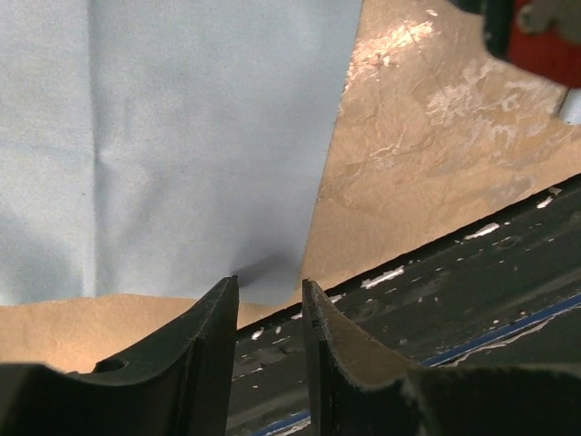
distance camera pixel (408, 97)
I need it in centimetres.
Answer:
12.5
From the camera's point of view, is pixel (100, 336) or pixel (50, 237) farther away?
Answer:
pixel (100, 336)
What is the true 3D distance from pixel (50, 237) to pixel (273, 321) in centimetres?
Answer:
8.9
does pixel (89, 284) exceed 30 cm in distance from the camera
Answer:
No.
